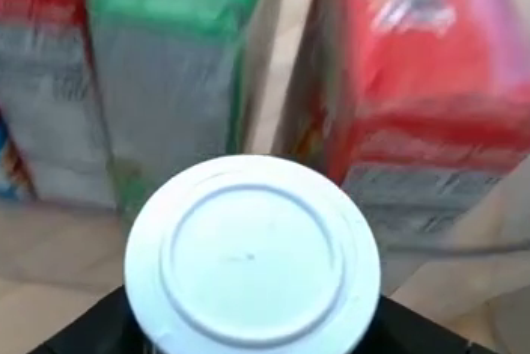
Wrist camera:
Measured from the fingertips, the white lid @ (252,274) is 1 in away.
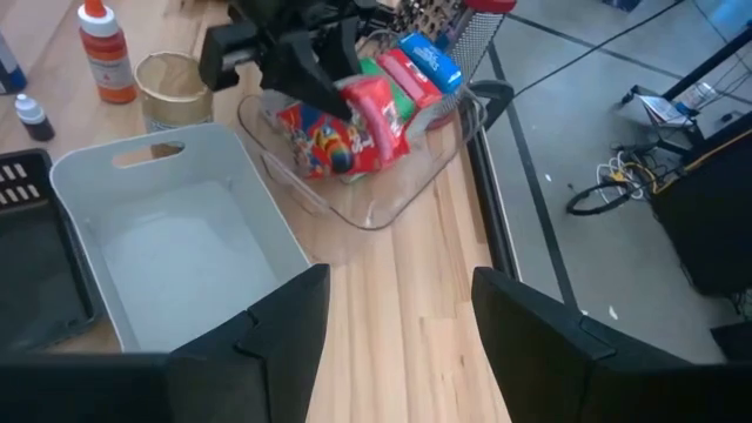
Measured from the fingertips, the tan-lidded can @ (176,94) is 12 in away.
